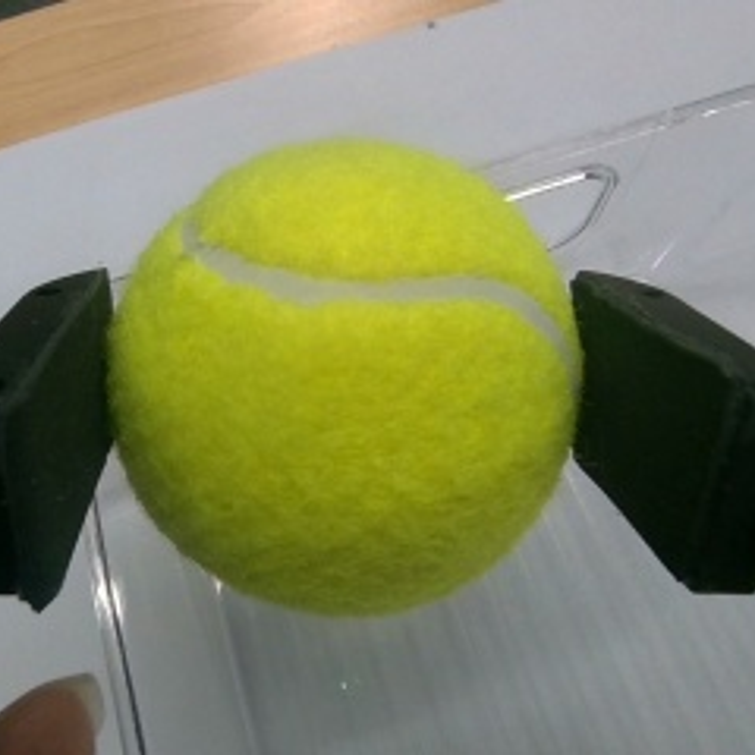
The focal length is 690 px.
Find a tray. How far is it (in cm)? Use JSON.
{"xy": [728, 199], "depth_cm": 21.0}
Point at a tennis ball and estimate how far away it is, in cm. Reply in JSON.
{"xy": [344, 338], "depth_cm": 6.3}
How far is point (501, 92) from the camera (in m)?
0.24
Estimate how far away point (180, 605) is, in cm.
17.5
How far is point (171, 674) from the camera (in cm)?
16.9
